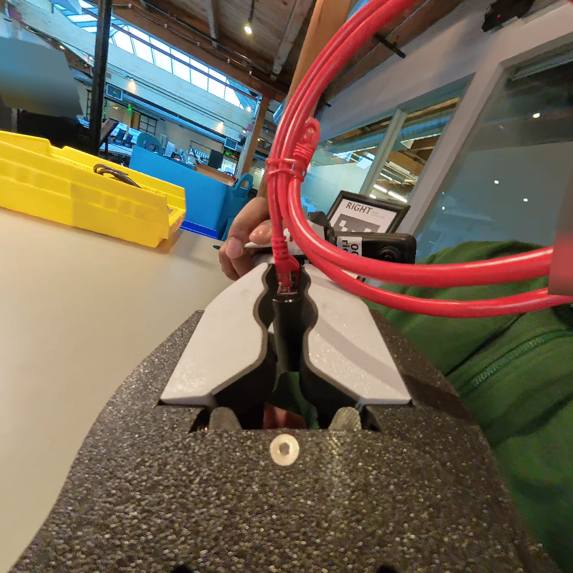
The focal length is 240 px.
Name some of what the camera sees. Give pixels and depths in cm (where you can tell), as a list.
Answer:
- red cord (403, 273)
- yellow bin (92, 198): 40.3 cm
- red plug (286, 275): 13.0 cm

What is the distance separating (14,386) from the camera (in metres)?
0.163

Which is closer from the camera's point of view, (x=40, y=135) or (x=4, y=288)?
(x=4, y=288)

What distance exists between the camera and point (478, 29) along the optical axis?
1.943 meters

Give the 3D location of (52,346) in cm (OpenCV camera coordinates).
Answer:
(-19.4, 5.0, 19.9)

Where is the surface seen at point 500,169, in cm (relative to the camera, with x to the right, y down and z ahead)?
(150.2, -82.4, 168.6)

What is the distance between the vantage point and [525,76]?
1.663 meters

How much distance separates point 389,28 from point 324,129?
1901mm

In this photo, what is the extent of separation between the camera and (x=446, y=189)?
1.996 m

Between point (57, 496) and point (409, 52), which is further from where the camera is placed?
point (409, 52)

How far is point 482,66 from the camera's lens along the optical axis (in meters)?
1.819

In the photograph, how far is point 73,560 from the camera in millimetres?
37

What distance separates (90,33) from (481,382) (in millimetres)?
7274

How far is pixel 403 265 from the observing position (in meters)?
0.075

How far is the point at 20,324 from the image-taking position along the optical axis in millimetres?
207

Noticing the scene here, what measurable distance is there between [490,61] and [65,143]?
3128 millimetres

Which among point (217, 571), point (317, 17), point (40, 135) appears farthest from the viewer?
point (40, 135)

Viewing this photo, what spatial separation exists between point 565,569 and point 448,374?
14.5 centimetres
